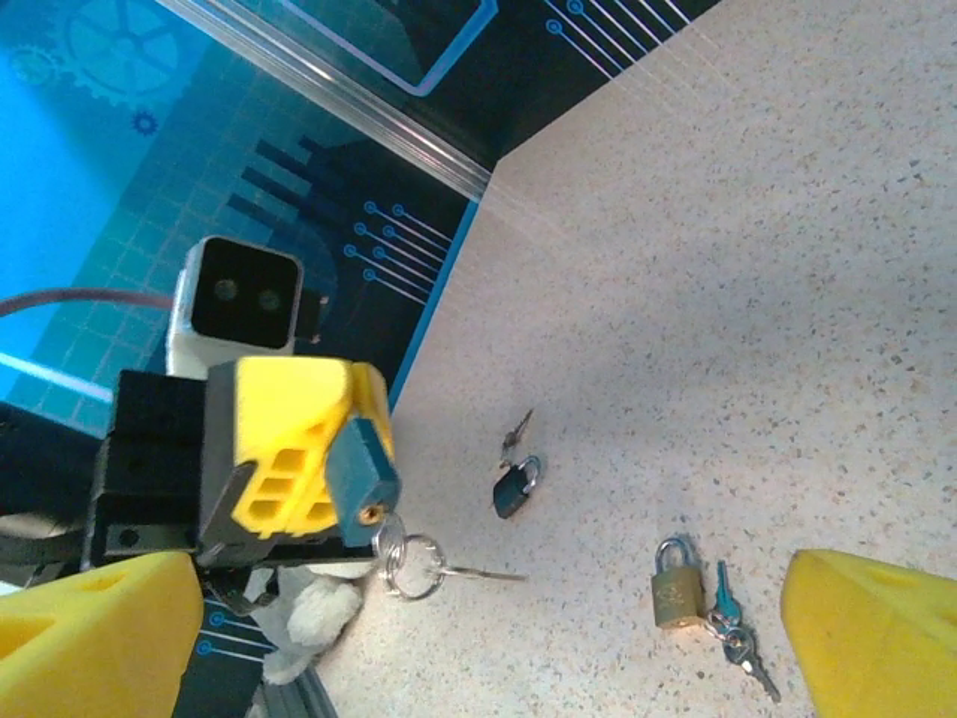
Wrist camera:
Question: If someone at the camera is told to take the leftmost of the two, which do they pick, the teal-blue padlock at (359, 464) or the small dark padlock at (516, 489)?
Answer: the teal-blue padlock

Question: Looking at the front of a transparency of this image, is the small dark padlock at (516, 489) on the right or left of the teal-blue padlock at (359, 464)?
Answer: right

